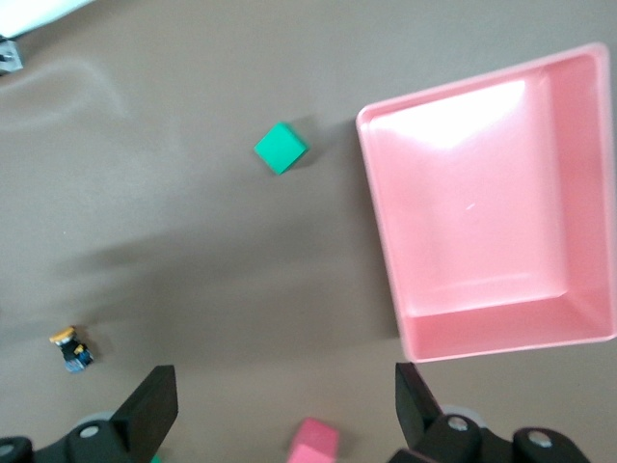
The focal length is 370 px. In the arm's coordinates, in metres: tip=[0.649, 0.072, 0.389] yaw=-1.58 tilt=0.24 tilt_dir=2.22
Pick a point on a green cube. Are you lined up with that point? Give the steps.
Green cube: at (281, 148)
Going straight down, the gripper lands at: (352, 204)
Error right in the image ≈ -0.087 m
Error up in the image ≈ 0.081 m
Image right, in the arm's axes = (cos(yaw), sin(yaw)) = (cos(-1.58), sin(-1.58)) = (-0.009, -1.000)
Image up, in the arm's axes = (-sin(yaw), cos(yaw)) = (1.000, -0.009)
Move = error right × image right + error up × image up = -0.087 × (-0.009, -1.000) + 0.081 × (1.000, -0.009) = (0.082, 0.086) m
Target = tip + move = (0.649, 0.072) + (0.082, 0.086) = (0.731, 0.158) m
Distance to move = √(0.082² + 0.086²) = 0.119 m
Lined up (within 0.02 m)? 0.119 ≥ 0.02, so no
